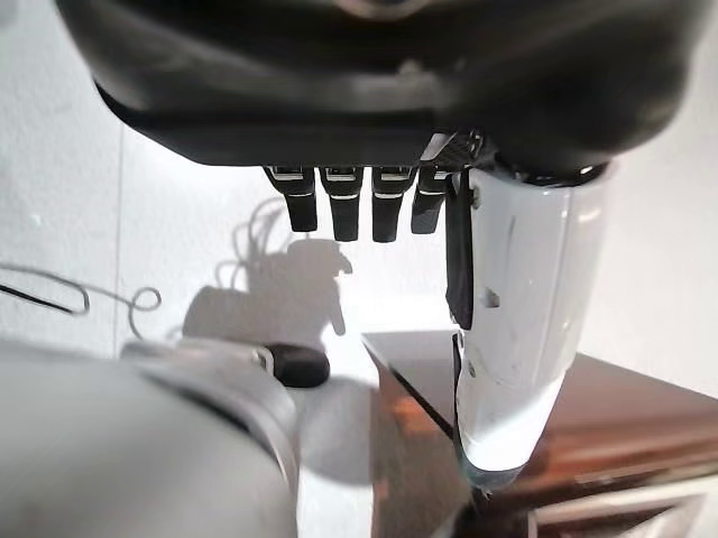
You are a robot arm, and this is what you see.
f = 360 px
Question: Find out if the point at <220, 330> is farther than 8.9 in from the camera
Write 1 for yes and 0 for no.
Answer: 1

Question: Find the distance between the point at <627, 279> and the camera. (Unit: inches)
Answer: Around 27.7 in.

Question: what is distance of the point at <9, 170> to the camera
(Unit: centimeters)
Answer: It's roughly 51.5 cm from the lens.

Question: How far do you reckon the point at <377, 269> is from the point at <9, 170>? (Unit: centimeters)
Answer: Approximately 55.5 cm.

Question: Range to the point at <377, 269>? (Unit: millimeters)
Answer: The depth is 605 mm.

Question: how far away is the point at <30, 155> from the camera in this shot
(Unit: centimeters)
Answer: I'd say 52.4 cm.

